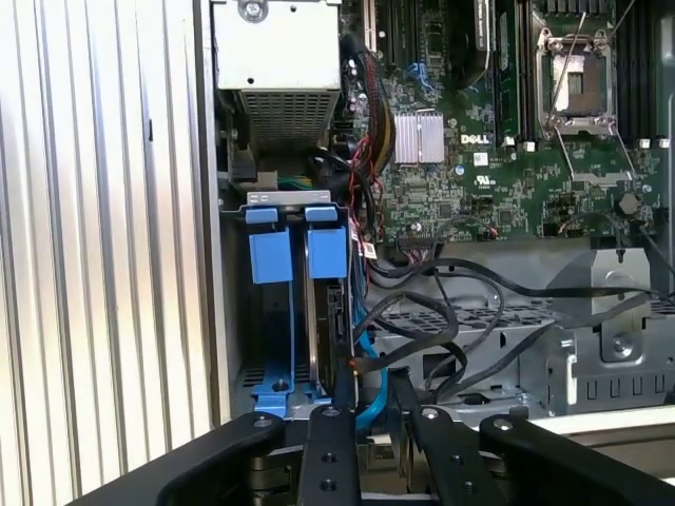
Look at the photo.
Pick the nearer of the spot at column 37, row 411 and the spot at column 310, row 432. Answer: spot at column 310, row 432
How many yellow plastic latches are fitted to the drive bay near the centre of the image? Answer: The latches are blue, not yellow.
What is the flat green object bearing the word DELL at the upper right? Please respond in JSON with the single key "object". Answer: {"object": "computer motherboard"}
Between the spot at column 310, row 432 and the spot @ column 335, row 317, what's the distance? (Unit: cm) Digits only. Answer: 13.3
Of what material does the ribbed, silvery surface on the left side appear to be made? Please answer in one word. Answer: Metal
